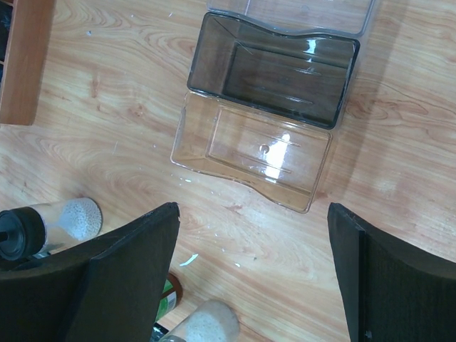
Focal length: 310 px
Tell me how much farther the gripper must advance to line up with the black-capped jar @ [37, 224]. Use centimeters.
10.7 cm
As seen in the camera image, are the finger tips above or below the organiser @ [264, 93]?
below
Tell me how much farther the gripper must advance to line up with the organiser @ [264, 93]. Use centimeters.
21.9 cm
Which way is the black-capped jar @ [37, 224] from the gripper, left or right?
left
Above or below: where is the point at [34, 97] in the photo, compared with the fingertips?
above
